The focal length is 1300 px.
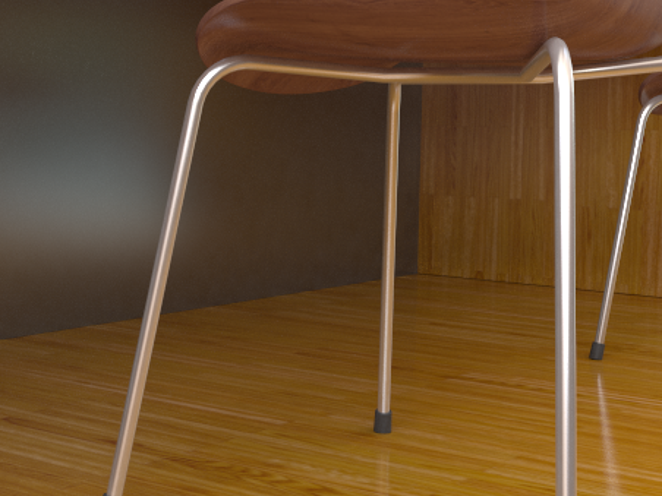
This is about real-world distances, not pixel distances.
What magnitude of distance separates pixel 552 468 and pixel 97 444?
1.37 feet

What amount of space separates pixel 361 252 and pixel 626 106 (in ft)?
1.87

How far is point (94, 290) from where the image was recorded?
1.92 meters

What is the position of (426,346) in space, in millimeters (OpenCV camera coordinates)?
(132, 136, 1855)

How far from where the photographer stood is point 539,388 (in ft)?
5.20

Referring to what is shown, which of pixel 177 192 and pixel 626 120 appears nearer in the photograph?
pixel 177 192

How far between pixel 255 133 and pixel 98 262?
440 millimetres

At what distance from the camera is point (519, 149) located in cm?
262

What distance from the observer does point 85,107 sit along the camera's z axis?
187 cm

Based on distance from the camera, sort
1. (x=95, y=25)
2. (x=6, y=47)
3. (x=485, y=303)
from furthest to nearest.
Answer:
(x=485, y=303)
(x=95, y=25)
(x=6, y=47)

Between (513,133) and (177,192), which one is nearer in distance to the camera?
(177,192)

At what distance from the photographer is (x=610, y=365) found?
1.76 metres

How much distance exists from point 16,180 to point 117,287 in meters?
0.27

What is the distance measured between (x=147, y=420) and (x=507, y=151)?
1.46 metres

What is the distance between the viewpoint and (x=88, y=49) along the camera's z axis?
73.5 inches

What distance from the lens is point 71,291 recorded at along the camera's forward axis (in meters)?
1.88

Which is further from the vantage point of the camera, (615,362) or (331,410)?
(615,362)

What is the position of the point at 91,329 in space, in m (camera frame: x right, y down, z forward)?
(-0.35, 0.12, 1.88)

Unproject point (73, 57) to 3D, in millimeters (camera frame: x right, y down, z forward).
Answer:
(-371, -275, 1843)

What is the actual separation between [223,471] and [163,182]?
95 cm

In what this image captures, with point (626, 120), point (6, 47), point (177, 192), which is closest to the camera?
point (177, 192)

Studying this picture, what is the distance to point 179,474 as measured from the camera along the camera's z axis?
3.72 ft

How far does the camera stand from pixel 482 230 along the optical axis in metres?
2.68
